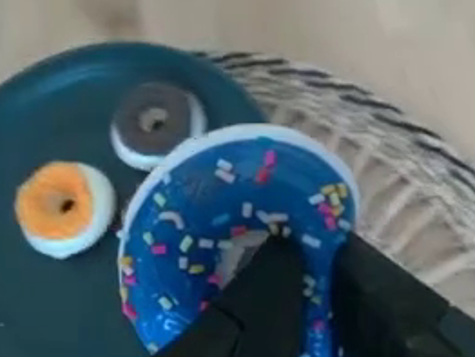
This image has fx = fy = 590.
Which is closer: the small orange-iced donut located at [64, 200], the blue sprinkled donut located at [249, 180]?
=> the blue sprinkled donut
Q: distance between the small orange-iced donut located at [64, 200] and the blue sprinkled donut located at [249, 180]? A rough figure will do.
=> about 22 cm
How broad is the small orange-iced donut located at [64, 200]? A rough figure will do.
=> about 5 cm
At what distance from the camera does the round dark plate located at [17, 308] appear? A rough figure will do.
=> about 30 cm
